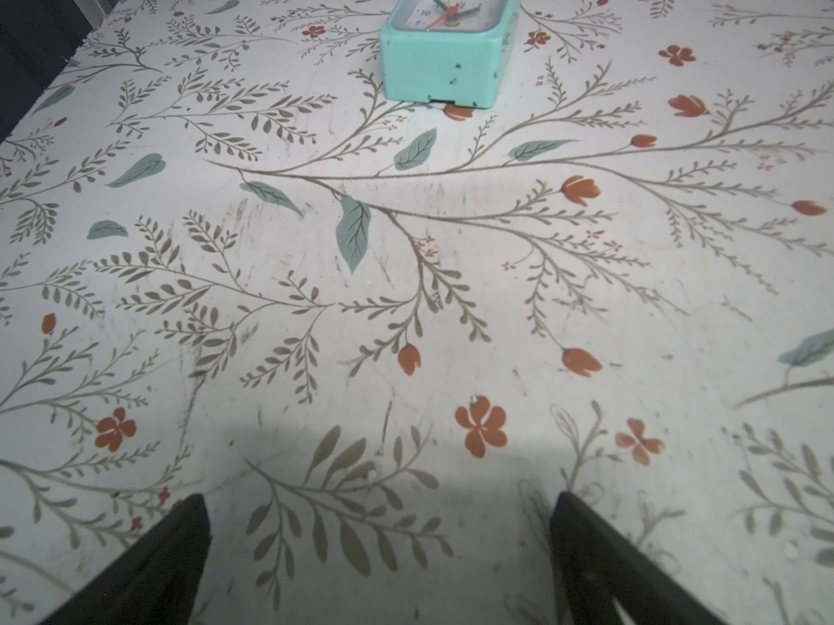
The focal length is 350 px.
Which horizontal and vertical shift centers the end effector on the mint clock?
0.032 metres to the right, 0.115 metres up
